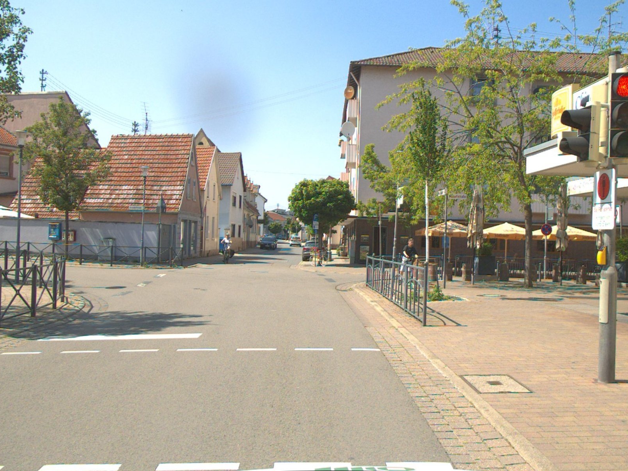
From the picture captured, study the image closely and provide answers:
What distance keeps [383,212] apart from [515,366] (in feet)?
107

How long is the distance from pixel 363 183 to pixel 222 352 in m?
33.0

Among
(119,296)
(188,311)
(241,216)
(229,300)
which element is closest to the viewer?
(188,311)

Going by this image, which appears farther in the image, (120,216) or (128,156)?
(128,156)

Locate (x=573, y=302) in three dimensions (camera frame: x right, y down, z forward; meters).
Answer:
(5.80, 1.44, 14.04)

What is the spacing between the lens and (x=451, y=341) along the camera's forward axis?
8960 mm

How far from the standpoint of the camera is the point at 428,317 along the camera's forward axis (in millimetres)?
11545

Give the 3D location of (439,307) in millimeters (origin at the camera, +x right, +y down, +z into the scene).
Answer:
(2639, 1447, 13258)

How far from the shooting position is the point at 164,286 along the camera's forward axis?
794 inches

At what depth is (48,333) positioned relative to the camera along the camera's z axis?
10.3 m

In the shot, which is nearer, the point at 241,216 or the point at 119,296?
the point at 119,296

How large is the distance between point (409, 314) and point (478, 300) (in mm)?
3192

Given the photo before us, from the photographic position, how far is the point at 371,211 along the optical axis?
35529 millimetres

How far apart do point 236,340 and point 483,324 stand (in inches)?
164

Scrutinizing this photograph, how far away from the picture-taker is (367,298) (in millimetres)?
15713

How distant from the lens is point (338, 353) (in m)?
8.17

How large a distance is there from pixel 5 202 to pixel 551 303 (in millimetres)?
41551

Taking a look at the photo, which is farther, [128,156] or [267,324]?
[128,156]

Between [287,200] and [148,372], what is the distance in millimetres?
32272

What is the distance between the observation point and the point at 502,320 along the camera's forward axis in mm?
11102

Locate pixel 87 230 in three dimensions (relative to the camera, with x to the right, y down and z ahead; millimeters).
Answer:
(-12144, -251, 34390)

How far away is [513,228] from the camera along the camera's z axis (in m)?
33.6

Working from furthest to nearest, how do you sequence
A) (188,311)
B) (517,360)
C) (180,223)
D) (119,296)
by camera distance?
(180,223)
(119,296)
(188,311)
(517,360)
